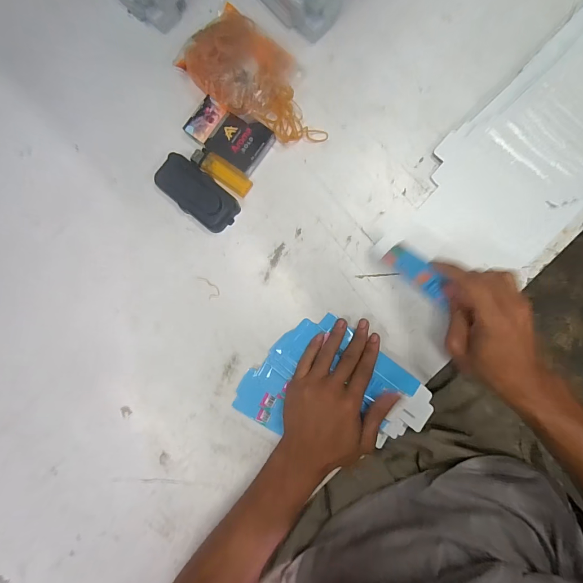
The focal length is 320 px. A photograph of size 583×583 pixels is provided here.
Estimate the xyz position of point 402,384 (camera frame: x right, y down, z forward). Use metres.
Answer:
(0.124, 0.103, 0.360)

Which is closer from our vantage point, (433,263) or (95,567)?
(433,263)

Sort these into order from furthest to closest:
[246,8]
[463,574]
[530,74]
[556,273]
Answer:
1. [556,273]
2. [246,8]
3. [530,74]
4. [463,574]

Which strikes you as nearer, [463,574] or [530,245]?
[463,574]

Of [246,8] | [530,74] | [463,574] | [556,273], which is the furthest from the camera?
[556,273]

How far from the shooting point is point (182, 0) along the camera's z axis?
0.404 metres

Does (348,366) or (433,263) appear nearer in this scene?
(433,263)

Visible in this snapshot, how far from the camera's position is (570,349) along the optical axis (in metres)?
1.000

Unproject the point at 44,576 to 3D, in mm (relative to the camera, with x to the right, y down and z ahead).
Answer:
(-311, 358, 407)

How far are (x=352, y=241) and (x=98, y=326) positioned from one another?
33.6 centimetres

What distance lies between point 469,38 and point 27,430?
0.737 m

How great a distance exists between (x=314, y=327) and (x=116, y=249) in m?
0.266

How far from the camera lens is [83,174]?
0.413 metres

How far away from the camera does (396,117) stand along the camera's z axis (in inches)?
15.61

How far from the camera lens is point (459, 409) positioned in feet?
1.378

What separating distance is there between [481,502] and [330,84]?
0.522 meters

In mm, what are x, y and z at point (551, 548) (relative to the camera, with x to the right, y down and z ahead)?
(261, 257, 324)

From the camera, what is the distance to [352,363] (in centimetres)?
35.7

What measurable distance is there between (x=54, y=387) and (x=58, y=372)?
20 mm

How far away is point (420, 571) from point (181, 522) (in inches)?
10.74

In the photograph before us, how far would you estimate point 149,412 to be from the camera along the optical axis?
1.321 feet

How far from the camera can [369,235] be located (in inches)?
15.48

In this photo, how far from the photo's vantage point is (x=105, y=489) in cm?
40.6
